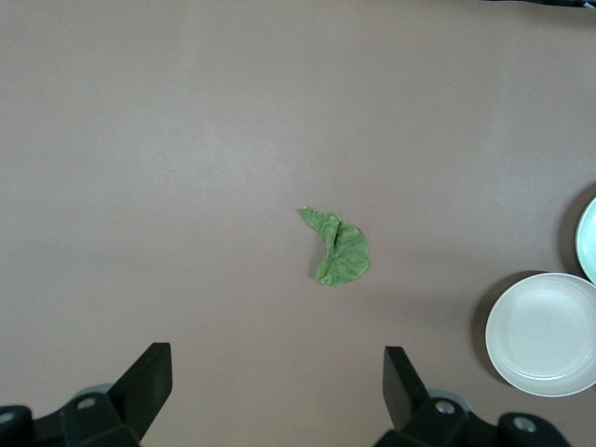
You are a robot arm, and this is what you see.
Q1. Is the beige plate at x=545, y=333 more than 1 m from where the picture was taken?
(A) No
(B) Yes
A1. A

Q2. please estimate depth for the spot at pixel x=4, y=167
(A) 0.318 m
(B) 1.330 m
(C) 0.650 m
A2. C

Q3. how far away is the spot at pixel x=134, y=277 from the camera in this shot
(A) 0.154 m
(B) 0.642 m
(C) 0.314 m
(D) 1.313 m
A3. B

